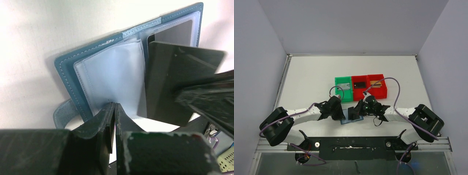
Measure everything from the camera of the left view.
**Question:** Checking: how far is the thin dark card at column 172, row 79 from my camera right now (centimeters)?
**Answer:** 13

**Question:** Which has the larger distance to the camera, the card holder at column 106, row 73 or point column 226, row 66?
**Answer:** point column 226, row 66

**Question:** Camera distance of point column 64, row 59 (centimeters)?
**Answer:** 10

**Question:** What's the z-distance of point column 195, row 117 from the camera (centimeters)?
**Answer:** 29

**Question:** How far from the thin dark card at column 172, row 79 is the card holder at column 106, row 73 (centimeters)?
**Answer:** 6

